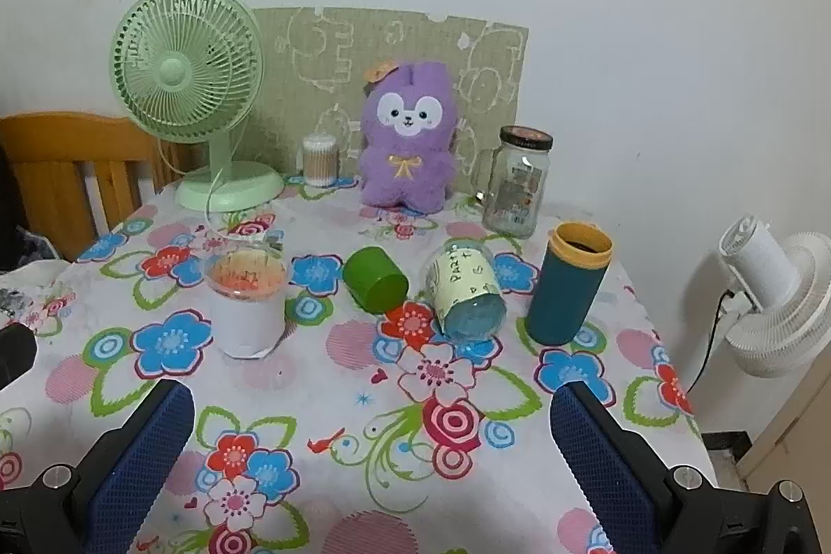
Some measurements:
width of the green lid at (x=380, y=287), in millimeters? 65
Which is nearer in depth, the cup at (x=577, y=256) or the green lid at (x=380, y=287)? cup
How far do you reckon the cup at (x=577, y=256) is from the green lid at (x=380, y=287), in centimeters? 17.7
